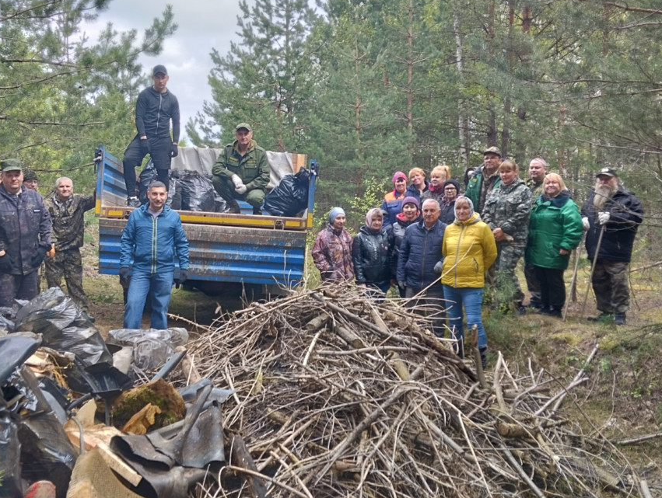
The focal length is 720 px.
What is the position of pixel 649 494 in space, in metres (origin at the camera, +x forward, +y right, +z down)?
(4.18, 1.80, 1.39)

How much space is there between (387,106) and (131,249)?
35.9ft

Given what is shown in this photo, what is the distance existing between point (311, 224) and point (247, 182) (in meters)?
1.17

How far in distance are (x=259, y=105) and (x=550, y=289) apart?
12.1m

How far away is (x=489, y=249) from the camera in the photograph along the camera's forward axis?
6744 millimetres

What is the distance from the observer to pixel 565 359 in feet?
22.3

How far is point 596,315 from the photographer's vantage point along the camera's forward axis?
25.5 feet

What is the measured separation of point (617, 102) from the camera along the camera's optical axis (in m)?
6.45

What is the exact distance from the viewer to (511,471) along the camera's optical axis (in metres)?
4.15

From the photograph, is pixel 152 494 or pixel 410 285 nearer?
pixel 152 494

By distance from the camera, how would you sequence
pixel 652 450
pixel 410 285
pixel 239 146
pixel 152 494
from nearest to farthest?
pixel 152 494 < pixel 652 450 < pixel 410 285 < pixel 239 146

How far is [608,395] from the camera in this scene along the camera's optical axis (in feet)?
21.0

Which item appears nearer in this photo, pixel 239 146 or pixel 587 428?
pixel 587 428

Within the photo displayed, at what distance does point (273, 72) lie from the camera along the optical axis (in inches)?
718

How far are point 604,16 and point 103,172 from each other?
5512 mm

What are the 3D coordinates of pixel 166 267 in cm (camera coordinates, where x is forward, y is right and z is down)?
(720, -168, 19)

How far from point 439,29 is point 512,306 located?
1099 cm

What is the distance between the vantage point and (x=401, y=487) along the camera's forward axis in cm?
382

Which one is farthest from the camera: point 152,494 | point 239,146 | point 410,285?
point 239,146

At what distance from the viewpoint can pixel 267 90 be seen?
18.3 m

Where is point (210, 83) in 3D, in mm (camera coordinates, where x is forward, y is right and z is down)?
(19509, -3313, -4550)

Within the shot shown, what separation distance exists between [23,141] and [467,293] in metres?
6.17

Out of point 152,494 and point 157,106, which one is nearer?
point 152,494
